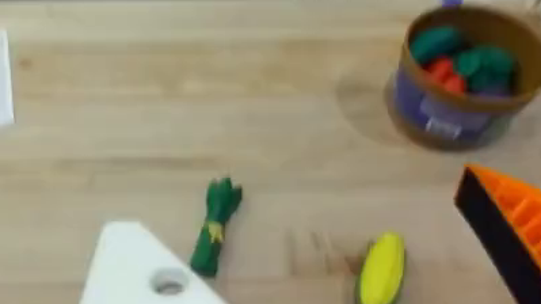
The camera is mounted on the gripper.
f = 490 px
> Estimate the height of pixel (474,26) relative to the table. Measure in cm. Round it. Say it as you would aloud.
Eight centimetres
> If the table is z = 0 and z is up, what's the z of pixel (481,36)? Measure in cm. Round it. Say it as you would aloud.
Seven centimetres
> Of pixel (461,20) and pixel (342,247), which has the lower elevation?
Pixel (342,247)
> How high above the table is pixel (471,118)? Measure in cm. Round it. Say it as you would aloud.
Seven centimetres
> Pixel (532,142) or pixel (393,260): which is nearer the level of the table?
Pixel (532,142)
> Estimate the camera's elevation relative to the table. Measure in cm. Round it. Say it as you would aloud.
Forty-five centimetres
